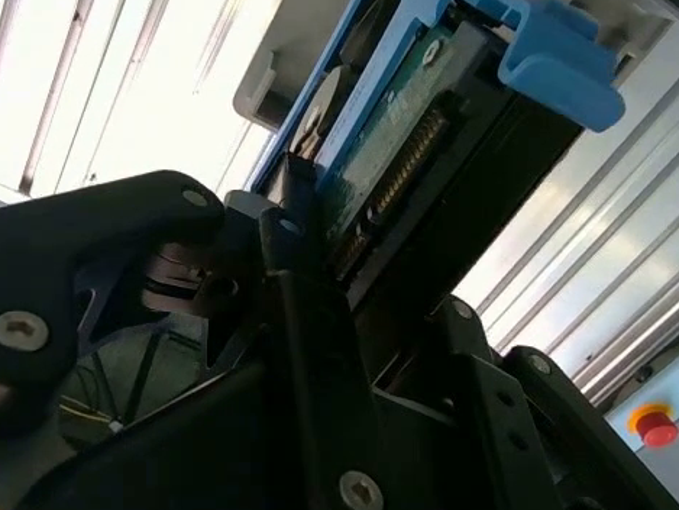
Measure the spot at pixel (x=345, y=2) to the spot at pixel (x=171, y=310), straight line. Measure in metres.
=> Around 0.29 metres.
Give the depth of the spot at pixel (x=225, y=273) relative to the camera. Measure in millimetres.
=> Around 110 millimetres.
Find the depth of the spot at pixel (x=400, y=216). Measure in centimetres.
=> Around 11 centimetres.
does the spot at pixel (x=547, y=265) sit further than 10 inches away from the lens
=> Yes.
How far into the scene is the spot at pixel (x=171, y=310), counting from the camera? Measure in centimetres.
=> Around 11 centimetres.
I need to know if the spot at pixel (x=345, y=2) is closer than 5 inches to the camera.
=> No.
